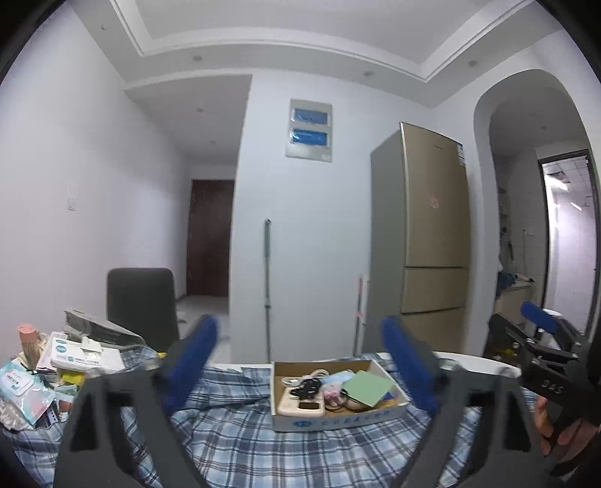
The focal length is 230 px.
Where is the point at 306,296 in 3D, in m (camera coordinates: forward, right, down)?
(1.528, 0.044, 0.289)

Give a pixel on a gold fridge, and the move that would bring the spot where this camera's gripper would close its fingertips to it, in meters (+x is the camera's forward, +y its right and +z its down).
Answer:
(435,255), offset (0.988, 0.749, -0.022)

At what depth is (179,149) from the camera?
3047mm

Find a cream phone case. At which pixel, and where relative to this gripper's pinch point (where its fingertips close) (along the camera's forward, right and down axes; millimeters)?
(300, 404), offset (194, 1, 214)

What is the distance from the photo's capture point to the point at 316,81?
1.50 m

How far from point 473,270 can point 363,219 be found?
3.053ft

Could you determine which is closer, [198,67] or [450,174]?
[450,174]

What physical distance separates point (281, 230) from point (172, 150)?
2555 mm

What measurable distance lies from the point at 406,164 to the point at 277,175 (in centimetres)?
82.8

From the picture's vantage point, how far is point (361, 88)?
1.56 meters

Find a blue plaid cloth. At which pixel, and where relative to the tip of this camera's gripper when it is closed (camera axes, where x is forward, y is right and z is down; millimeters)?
(233,431), offset (147, -107, 251)

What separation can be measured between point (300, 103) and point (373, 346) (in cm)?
182.9

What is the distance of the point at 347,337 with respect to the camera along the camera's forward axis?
5.173ft

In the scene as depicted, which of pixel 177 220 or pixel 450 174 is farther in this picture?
pixel 177 220

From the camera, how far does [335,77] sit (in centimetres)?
151.0

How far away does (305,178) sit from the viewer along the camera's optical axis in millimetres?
1514

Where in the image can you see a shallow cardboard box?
[340, 416]

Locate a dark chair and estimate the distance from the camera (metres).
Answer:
[140,304], 0.847 metres

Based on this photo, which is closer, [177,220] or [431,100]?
[431,100]

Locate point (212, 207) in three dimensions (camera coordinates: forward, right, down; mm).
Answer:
(3918, -1589, -844)

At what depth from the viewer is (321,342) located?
154.5cm

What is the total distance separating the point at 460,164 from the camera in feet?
3.73
